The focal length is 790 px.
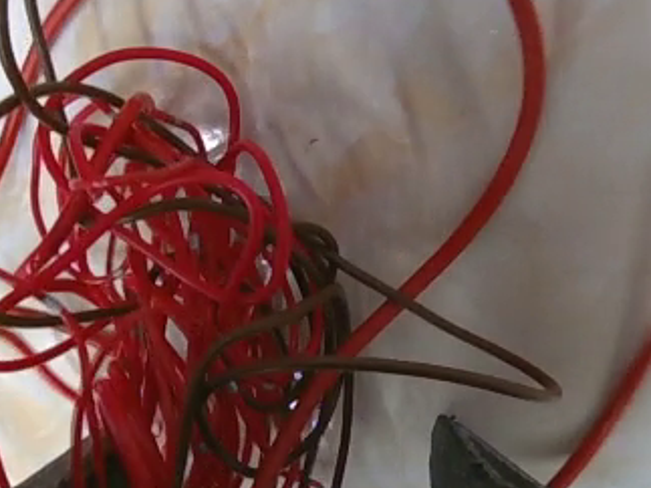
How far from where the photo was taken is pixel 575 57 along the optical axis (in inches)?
4.74

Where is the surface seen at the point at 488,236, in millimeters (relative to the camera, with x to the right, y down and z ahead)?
(27, -1, 134)

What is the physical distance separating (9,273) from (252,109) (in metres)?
0.077

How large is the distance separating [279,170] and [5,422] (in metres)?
0.110

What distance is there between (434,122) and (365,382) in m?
0.052

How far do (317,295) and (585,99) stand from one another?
53 mm

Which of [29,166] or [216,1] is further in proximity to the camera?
[29,166]

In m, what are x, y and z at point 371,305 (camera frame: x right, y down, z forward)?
(0.008, 0.012, 0.146)

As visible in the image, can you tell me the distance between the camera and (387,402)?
152 millimetres

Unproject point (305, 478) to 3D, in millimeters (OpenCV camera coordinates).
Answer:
(-4, 48, 159)

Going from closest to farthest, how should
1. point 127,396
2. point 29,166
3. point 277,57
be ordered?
point 127,396 < point 277,57 < point 29,166

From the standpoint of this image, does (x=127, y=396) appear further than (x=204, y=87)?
No

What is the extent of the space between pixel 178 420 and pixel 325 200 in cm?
4.9

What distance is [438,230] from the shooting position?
137mm

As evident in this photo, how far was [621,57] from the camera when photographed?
11.8cm

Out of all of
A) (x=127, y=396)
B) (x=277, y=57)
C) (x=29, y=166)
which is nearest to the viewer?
(x=127, y=396)

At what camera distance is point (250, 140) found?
0.478 ft

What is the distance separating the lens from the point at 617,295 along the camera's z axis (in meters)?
0.128

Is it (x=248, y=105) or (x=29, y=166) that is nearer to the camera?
(x=248, y=105)

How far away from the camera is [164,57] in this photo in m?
0.146

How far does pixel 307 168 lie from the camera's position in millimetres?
143

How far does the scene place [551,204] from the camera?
0.128 meters

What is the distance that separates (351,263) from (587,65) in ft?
0.169
